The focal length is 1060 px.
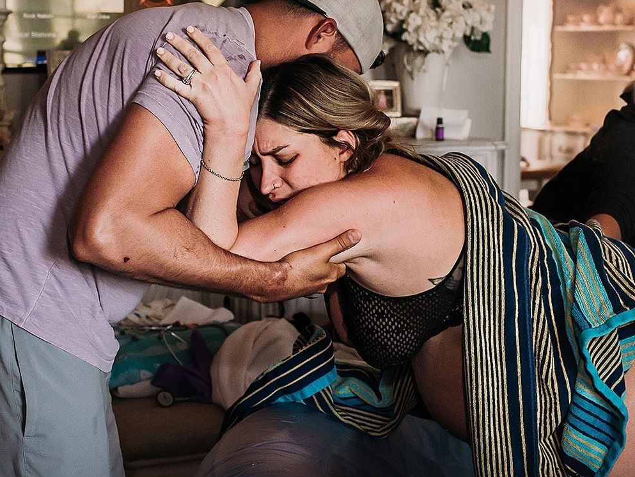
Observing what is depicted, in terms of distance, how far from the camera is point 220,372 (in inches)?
109

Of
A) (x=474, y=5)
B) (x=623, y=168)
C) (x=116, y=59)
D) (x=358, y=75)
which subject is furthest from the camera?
(x=474, y=5)

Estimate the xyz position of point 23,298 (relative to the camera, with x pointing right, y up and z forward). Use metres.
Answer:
(-0.43, -0.09, 1.55)

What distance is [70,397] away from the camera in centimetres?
158

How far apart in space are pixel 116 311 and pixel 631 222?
1367 mm

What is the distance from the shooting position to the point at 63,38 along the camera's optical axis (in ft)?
11.0

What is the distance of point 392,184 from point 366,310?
0.27 meters

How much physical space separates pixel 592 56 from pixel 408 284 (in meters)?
5.29

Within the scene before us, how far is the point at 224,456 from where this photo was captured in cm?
176

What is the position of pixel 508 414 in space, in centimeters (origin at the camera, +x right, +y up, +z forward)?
(30, -28, 167)

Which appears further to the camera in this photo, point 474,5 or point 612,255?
point 474,5

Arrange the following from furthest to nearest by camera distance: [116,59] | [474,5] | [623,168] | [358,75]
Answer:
[474,5]
[623,168]
[358,75]
[116,59]

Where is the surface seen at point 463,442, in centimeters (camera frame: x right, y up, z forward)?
(32, -44, 231)

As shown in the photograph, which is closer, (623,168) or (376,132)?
(376,132)

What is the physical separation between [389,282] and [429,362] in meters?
0.22

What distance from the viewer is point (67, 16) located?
3.36m

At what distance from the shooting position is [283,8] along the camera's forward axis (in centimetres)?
166

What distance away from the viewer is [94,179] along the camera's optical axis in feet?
4.41

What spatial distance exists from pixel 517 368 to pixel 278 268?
44 cm

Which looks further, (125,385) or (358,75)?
(125,385)

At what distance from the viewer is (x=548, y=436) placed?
1714 millimetres

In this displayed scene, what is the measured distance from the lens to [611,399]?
5.39ft

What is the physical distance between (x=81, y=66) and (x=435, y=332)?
2.35 feet
